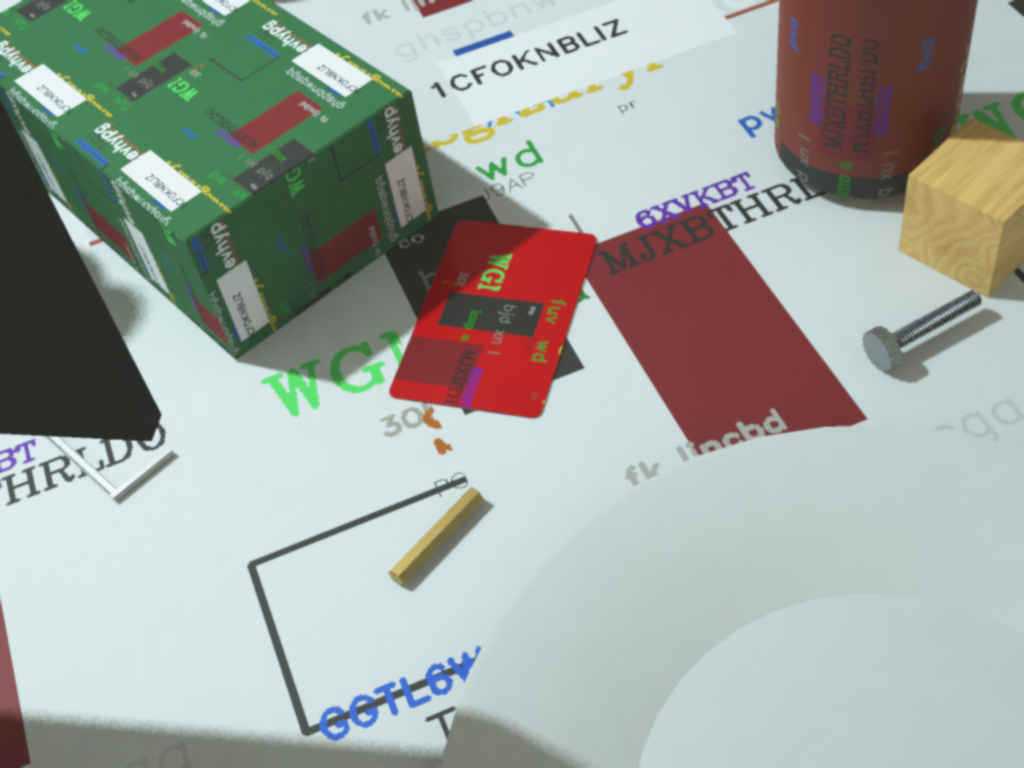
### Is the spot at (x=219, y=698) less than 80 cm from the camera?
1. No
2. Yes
2. Yes

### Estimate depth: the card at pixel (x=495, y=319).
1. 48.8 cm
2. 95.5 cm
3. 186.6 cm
1. 48.8 cm

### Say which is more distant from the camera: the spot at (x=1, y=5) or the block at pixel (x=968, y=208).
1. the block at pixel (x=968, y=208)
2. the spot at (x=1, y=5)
2. the spot at (x=1, y=5)

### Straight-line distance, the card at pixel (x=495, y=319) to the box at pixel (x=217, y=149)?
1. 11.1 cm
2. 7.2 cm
1. 11.1 cm

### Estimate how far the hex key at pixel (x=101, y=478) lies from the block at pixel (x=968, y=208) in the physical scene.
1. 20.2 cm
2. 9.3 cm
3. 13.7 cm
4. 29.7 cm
4. 29.7 cm

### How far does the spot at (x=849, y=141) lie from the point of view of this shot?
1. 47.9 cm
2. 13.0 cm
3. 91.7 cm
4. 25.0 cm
1. 47.9 cm

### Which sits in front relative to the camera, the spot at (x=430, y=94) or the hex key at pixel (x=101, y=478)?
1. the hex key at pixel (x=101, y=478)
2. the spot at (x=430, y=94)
1. the hex key at pixel (x=101, y=478)

